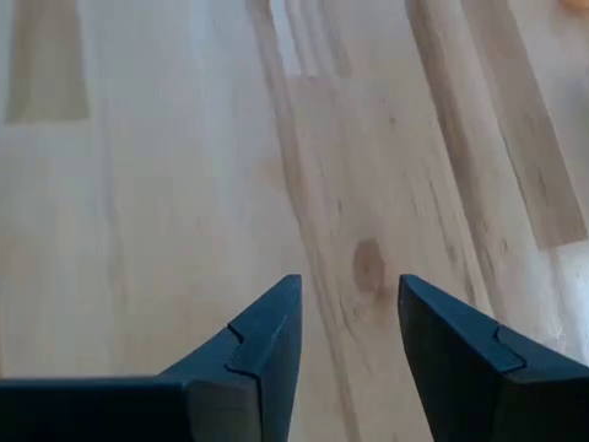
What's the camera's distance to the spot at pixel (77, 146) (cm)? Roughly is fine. 18cm
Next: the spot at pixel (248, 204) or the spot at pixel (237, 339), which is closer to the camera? the spot at pixel (237, 339)
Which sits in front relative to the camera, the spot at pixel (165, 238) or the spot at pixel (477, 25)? the spot at pixel (165, 238)
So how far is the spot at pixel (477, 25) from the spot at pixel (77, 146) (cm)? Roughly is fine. 25cm
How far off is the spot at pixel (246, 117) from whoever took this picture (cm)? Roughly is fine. 20cm
